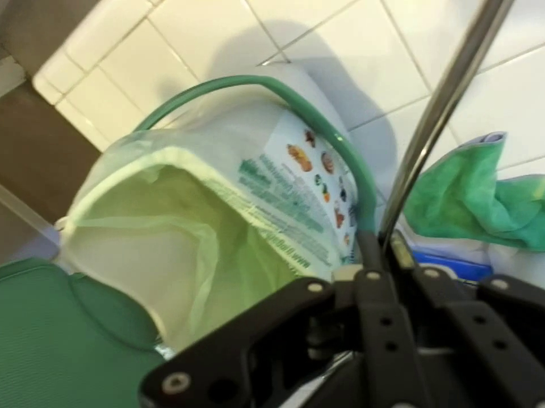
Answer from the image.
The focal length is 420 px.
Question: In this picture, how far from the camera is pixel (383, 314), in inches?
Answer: Looks like 3.9 in.

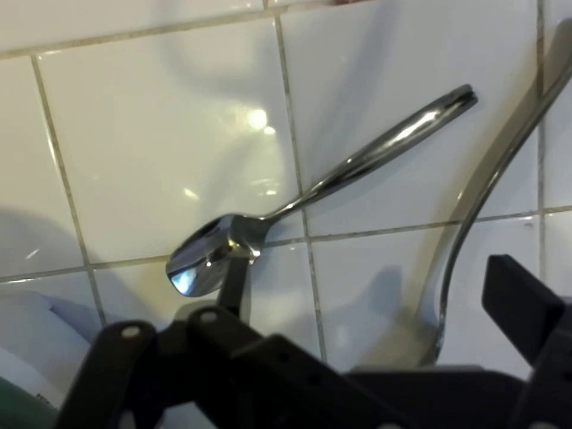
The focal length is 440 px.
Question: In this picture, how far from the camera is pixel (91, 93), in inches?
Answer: Looks like 8.1 in.

